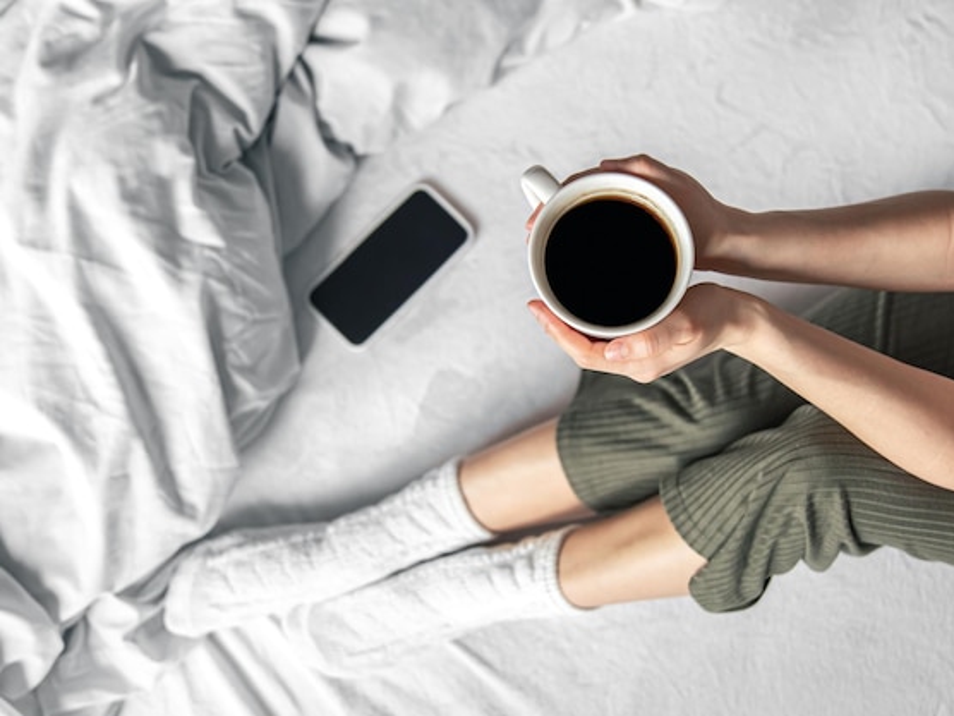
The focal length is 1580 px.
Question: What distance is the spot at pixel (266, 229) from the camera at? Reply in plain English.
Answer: About 1.28 m from the camera.

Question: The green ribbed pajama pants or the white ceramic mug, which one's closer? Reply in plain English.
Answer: Should be the white ceramic mug.

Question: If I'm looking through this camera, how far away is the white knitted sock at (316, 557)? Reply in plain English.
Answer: I'd estimate 1.30 m.

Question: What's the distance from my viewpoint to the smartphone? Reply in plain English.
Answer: Around 1.34 m.

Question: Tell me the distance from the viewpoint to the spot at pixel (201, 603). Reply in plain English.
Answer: Its depth is about 1.28 m.

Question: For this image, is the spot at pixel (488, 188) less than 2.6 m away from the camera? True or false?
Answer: True.

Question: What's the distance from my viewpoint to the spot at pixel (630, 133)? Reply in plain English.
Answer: Maybe 1.35 m.

